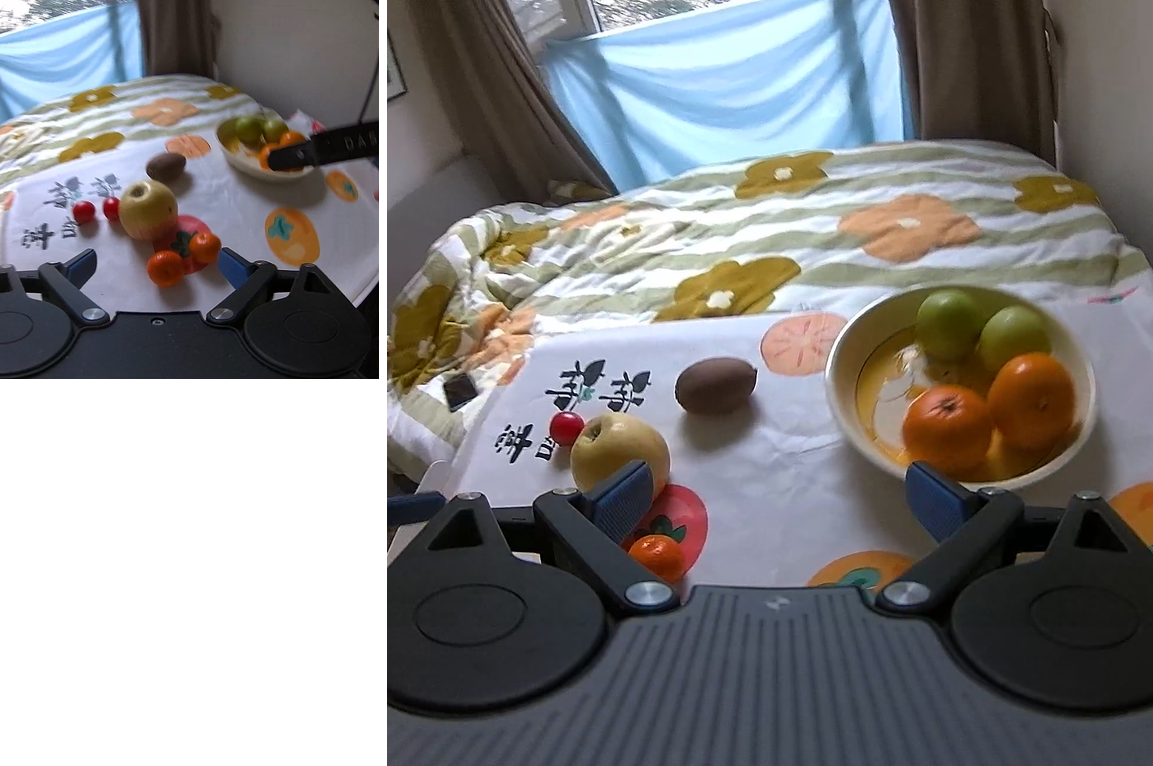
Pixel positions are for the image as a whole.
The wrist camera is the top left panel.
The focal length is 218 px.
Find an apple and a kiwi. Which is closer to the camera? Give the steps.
Apple: pixel (147, 213), depth ≈ 23.8 cm
Kiwi: pixel (166, 166), depth ≈ 32.4 cm
Depths: 23.8 < 32.4
Closer to the camera: apple
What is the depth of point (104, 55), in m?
1.28
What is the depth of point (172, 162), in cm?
32.9
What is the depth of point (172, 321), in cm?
6.1
